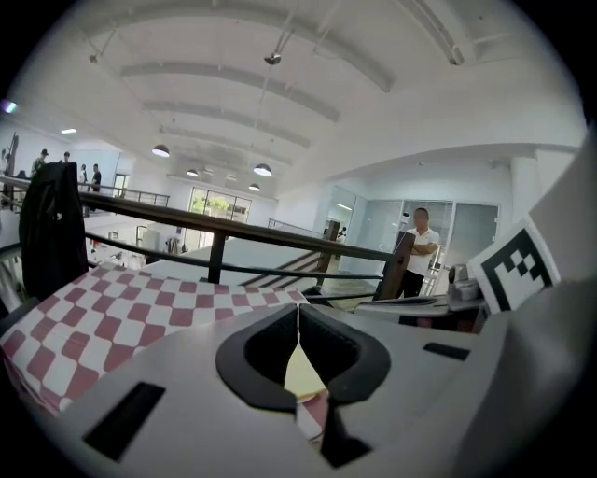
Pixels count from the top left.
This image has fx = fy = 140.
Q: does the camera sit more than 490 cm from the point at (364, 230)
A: No.
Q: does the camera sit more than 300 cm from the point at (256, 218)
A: Yes.
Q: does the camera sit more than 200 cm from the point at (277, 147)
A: Yes.
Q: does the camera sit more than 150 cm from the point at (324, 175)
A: Yes.
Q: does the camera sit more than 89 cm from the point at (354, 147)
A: Yes.
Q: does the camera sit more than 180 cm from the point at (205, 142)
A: Yes.
